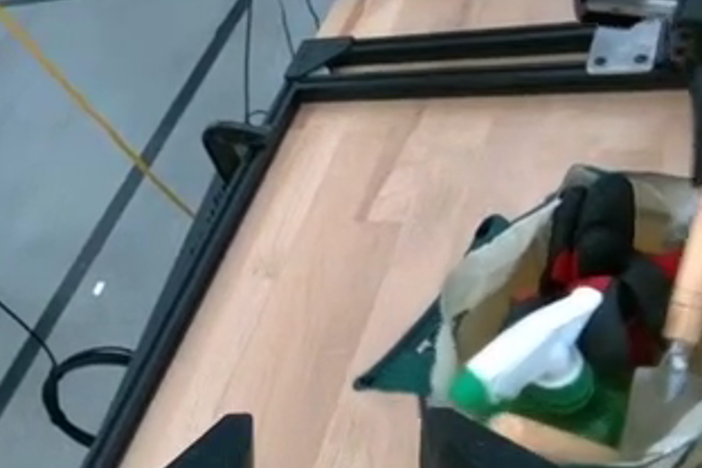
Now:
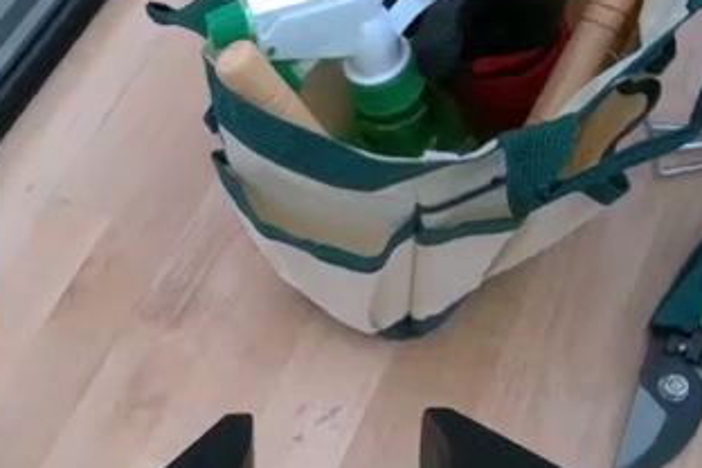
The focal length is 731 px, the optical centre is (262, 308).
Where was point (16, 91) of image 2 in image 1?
[142, 395]
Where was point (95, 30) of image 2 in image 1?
[197, 331]
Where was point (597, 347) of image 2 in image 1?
out of view
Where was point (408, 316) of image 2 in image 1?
out of view
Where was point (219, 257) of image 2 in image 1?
out of view
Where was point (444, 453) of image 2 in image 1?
on the gripper
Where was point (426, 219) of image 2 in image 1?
out of view
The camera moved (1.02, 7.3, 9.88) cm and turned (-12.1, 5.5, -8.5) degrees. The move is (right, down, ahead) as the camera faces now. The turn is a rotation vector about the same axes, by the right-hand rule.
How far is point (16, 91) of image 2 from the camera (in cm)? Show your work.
Match in image 1: (142, 395)
Lens distortion: small
Corrected for the turn = (142, 395) rotated by (12.1, -5.5, 8.5) degrees = (68, 216)
Disparity in y = 216 - 91 = 125 px
Pixels from centre = 216 - 308 = -92 px
Depth = (focal length * move down - pixels from centre * move ahead) / disparity = (731 * 7.3 - (-92) * 9.88) / 125 = (5336.3 - (-908.96)) / 125 = 6245.26 / 125 = 50.0 cm
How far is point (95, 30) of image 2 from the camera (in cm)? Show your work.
Match in image 1: (197, 331)
Lens distortion: small
Corrected for the turn = (197, 331) rotated by (12.1, -5.5, 8.5) degrees = (133, 159)
Disparity in y = 159 - 30 = 129 px
Pixels from centre = 159 - 308 = -149 px
Depth = (focal length * move down - pixels from centre * move ahead) / disparity = (731 * 7.3 - (-149) * 9.88) / 129 = (5336.3 - (-1472.12)) / 129 = 6808.42 / 129 = 52.8 cm
